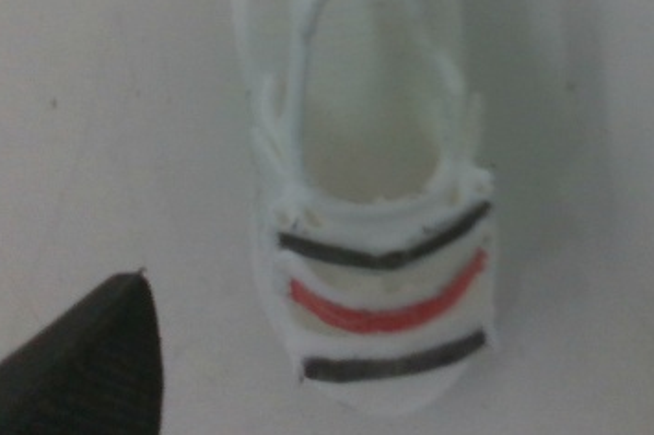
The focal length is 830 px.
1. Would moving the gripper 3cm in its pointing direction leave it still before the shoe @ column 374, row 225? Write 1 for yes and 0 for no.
1
